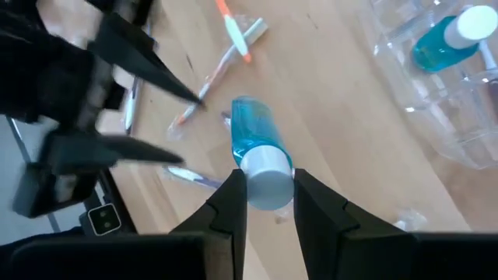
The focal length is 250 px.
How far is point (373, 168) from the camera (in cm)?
27.9
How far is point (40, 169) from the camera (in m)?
0.159
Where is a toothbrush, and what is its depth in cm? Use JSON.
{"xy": [234, 31], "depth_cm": 30.6}
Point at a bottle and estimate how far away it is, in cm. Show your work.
Position in the image: (448, 43)
Edge pixels: (445, 18), (466, 57)
Size in the image = sqrt((466 - 445)**2 + (57 - 18)**2) = 44 px
Actual size ~ 3.5 cm
Depth = focal length * actual size / size in the image = 250 * 3.5 / 44 = 19.9 cm
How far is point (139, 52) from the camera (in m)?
0.156
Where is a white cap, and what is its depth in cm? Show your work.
Position in the image: (265, 166)
Edge pixels: (260, 145), (275, 209)
Size in the image = sqrt((275 - 260)**2 + (209 - 145)**2) = 66 px
Actual size ~ 2.7 cm
Depth = focal length * actual size / size in the image = 250 * 2.7 / 66 = 10.2 cm
